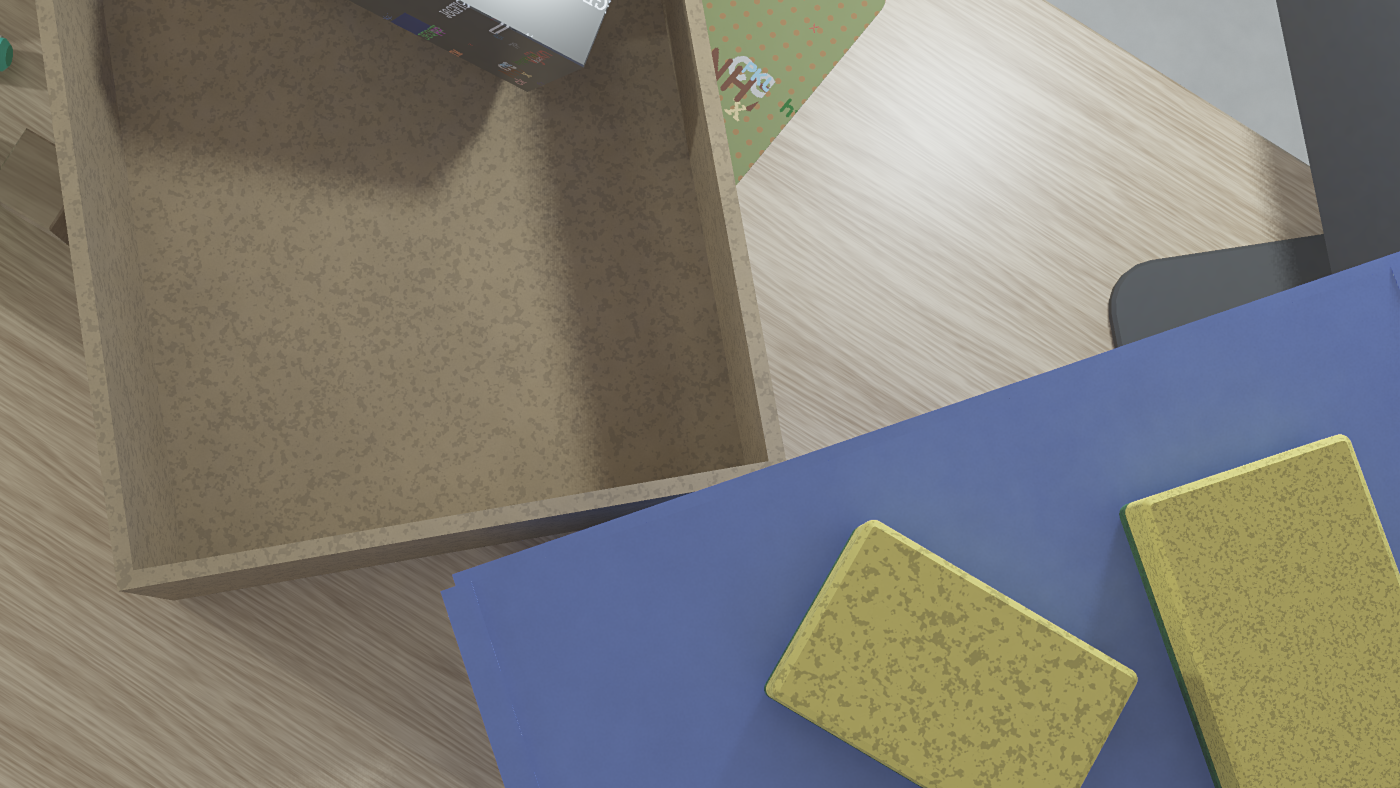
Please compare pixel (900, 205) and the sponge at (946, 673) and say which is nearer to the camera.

The sponge at (946, 673)

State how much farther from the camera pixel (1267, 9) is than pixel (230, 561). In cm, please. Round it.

Approximately 103 centimeters

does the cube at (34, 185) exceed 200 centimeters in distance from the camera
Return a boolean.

False

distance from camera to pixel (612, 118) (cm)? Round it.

Approximately 104 centimeters

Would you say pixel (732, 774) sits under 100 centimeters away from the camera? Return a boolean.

True

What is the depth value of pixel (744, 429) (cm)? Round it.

Approximately 99 centimeters

